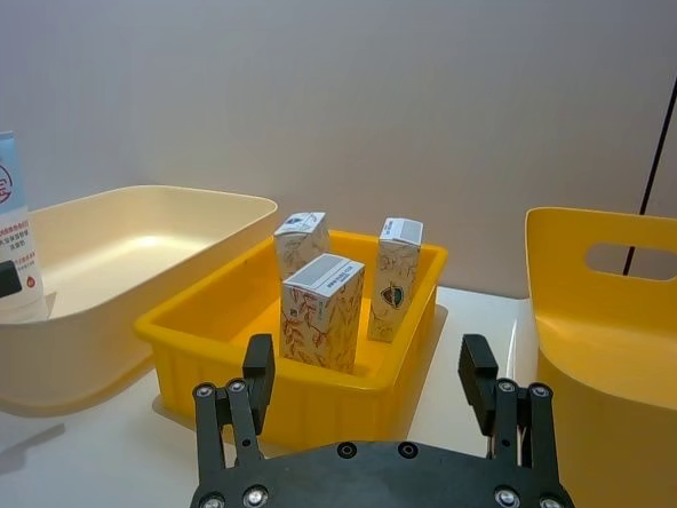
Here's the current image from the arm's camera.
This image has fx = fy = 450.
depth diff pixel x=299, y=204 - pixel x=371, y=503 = 0.463m
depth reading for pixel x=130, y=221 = 0.629m
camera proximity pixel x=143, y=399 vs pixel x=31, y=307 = pixel x=143, y=399
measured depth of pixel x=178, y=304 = 0.331m
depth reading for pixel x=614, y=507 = 0.193m
